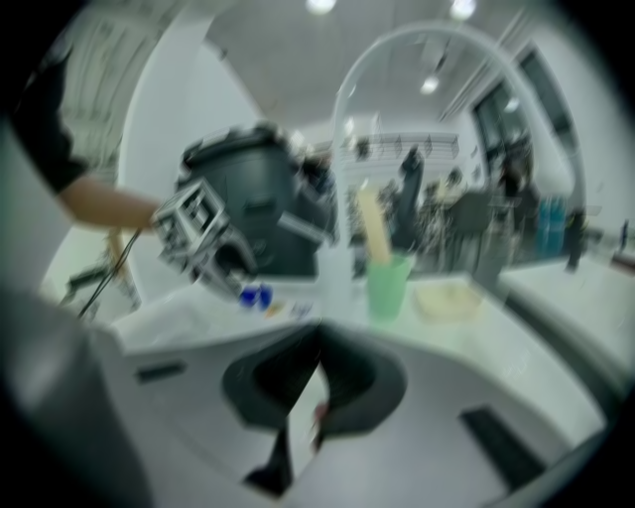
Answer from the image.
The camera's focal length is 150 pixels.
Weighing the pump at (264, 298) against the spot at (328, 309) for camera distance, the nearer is the spot at (328, 309).
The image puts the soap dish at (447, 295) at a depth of twenty-one centimetres.
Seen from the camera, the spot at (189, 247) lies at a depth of sixteen centimetres.
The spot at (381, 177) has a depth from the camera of four hundred eighty-six centimetres.
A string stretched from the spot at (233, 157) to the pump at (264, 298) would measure fifty-eight centimetres.
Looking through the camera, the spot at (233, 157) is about fifty-one centimetres away.
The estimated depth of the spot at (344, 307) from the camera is twenty-two centimetres.
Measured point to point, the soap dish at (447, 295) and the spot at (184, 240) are forty-two centimetres apart.
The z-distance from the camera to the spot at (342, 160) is eighteen centimetres.
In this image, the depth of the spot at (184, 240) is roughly fifteen centimetres.
